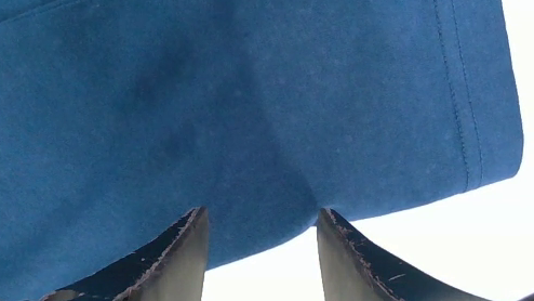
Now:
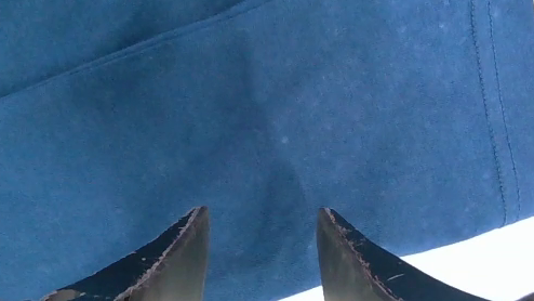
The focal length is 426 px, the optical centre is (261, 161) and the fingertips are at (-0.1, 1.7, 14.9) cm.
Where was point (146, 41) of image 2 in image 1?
out of view
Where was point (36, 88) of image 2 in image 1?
out of view
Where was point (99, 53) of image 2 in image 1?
[45, 0]
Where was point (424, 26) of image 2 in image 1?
out of view
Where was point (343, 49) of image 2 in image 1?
out of view
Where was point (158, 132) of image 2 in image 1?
[107, 83]
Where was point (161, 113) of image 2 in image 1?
[110, 63]
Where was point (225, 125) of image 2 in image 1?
[176, 76]
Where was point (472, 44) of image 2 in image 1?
out of view
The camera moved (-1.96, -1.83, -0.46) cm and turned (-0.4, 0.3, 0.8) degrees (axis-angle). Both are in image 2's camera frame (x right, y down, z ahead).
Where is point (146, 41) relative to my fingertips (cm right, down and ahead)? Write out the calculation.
Same point in image 1: out of view, so can't triangulate
Estimated depth ≈ 15.7 cm
Right of the camera = (x − centre x) × depth ÷ focal length = (146 − 261) × 15.7 ÷ 426 = -4.2 cm
Down from the camera = (y − centre y) × depth ÷ focal length = (41 − 161) × 15.7 ÷ 426 = -4.4 cm
From the fingertips = (right, down, depth) − fingertips = (-4.2, -4.4, 15.7) − (-0.1, 1.7, 14.9) = (-4.1, -6.1, 0.8) cm
Is that point where the fingertips would close? no
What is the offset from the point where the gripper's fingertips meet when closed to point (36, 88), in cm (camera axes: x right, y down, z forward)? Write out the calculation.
Same point in image 1: out of view, so can't triangulate
Estimated depth ≈ 15.7 cm
Right of the camera = (x − centre x) × depth ÷ focal length = (36 − 261) × 15.7 ÷ 426 = -8.3 cm
Down from the camera = (y − centre y) × depth ÷ focal length = (88 − 161) × 15.7 ÷ 426 = -2.7 cm
From the fingertips = (right, down, depth) − fingertips = (-8.3, -2.7, 15.7) − (-0.1, 1.7, 14.9) = (-8.2, -4.4, 0.8) cm
Is that point where the fingertips would close? no
